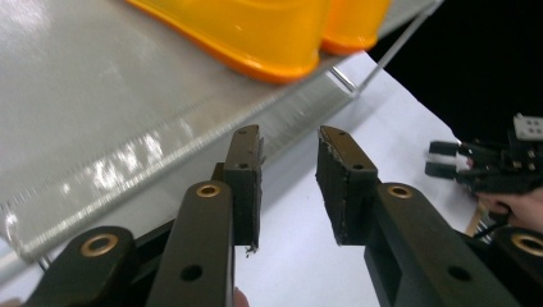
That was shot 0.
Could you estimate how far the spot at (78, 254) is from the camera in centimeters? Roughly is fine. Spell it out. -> Five centimetres.
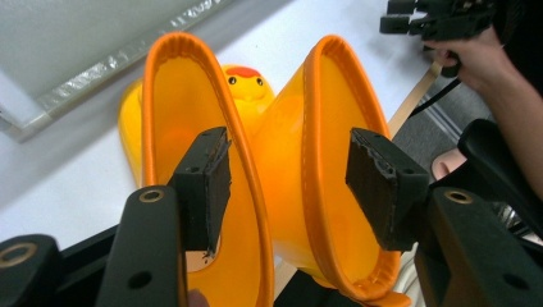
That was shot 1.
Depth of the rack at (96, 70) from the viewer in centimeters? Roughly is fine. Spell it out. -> Twenty-nine centimetres.
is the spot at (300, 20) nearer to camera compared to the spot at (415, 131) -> Yes.
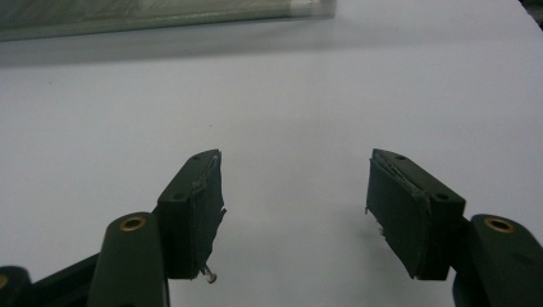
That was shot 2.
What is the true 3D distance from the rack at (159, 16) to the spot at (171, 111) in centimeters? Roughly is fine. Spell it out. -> Twelve centimetres.
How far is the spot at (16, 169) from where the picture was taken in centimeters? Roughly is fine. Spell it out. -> Seventeen centimetres.
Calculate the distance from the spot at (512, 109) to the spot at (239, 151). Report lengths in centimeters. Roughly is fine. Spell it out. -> Fourteen centimetres.
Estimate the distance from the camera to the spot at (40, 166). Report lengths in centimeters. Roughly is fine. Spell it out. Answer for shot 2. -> Seventeen centimetres.
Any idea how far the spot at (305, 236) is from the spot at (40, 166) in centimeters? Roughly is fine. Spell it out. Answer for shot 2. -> Seventeen centimetres.
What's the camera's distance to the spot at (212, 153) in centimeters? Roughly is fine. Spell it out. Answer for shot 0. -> Thirty-five centimetres.
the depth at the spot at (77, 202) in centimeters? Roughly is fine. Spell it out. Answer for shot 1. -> Twenty-six centimetres.
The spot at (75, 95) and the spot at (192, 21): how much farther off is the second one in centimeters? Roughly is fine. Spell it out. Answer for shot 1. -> Six centimetres.
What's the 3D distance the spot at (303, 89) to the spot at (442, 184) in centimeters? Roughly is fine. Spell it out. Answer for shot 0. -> Twenty-eight centimetres.
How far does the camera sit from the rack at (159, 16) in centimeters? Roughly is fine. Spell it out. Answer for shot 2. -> Twenty-four centimetres.
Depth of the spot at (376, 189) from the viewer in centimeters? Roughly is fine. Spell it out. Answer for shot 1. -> Nine centimetres.
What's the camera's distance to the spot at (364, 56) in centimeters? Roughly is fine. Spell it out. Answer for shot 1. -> Forty-two centimetres.
